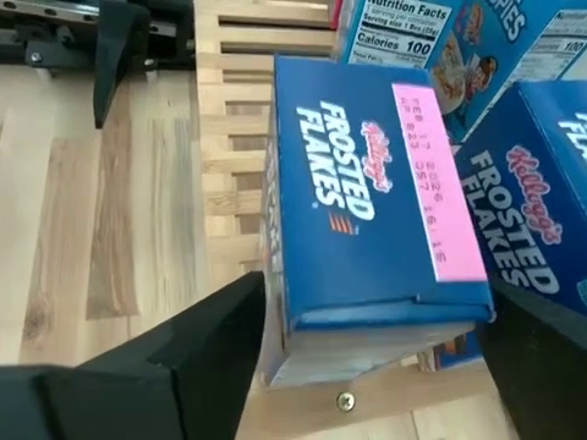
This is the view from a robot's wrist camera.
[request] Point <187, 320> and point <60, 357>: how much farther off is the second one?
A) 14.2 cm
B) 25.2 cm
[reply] B)
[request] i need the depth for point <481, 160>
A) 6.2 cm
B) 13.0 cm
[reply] B)
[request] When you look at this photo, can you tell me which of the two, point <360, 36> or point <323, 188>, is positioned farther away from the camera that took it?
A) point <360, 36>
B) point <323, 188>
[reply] A)
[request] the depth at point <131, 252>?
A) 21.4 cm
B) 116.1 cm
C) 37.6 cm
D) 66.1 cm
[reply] C)
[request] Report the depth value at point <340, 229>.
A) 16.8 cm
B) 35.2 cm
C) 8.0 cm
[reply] C)
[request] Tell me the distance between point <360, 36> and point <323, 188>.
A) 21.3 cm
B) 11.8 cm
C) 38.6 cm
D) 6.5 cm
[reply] B)
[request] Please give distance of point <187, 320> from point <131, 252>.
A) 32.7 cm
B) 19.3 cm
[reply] A)
